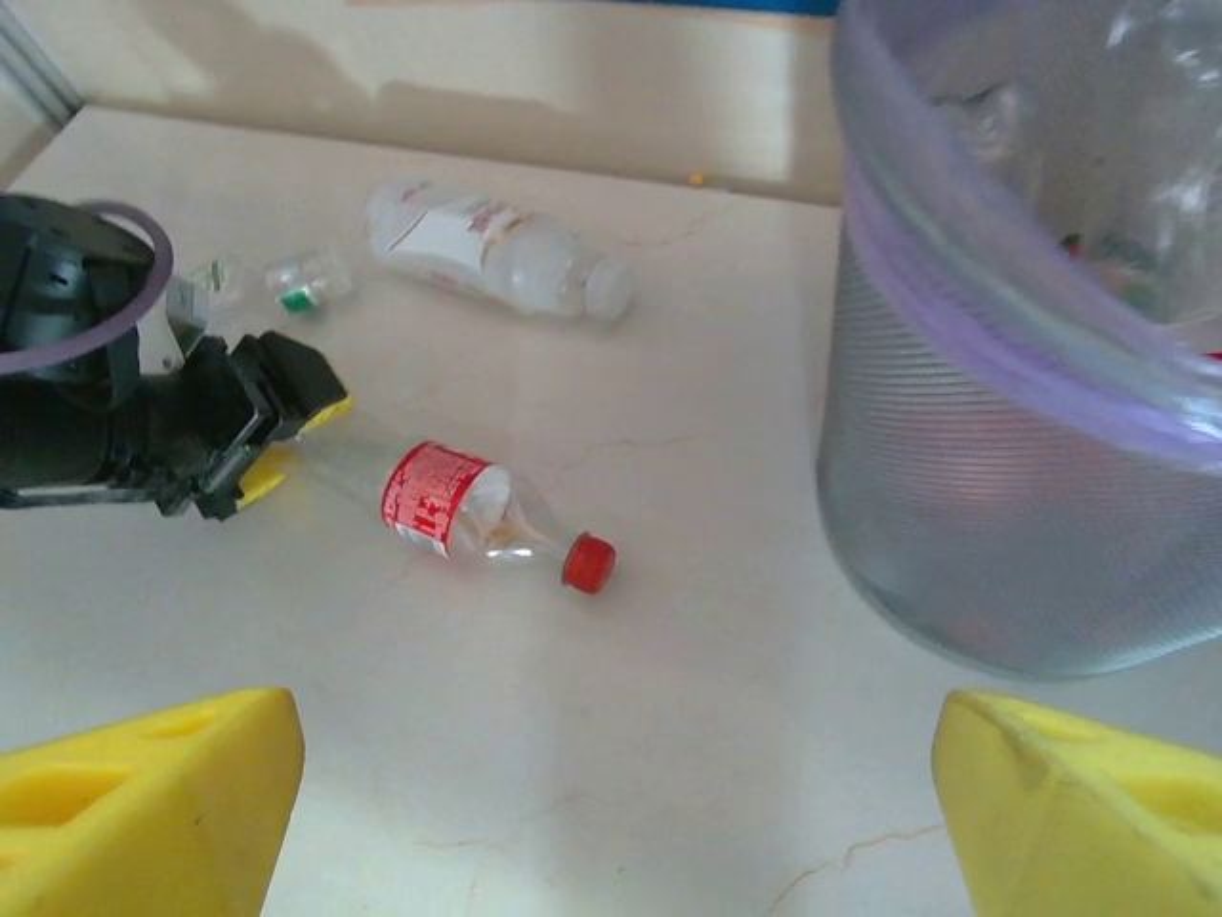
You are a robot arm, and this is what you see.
Q: which one's actually smaller, the whitish-labelled bottle or the red cap at (589, 560)?
A: the red cap
Q: Judging by the photo, is the bin at (993, 440) more to the left or more to the right than the red cap at (589, 560)?
A: right
Q: In this photo, which way must the red cap at (589, 560) travel vertically to reach the whitish-labelled bottle: up or down?
A: up
Q: Which is it for the bin at (993, 440) to reach the whitish-labelled bottle: farther from the camera, or closer to it?
A: farther
Q: Would getting the green cap at (298, 295) to the bin at (993, 440) involve moving it closer to the camera or farther from the camera?
A: closer
Q: Which is it in the photo: is the bin at (993, 440) to the left or to the right of the green cap at (298, 295)?
A: right
Q: Thinking about the red cap at (589, 560), would the bin at (993, 440) need to go farther away from the camera or closer to the camera to end up in the same spot?
A: farther
Q: in this photo, which way does the whitish-labelled bottle have to slide to end up at the green cap at (298, 295): right or left?
A: left
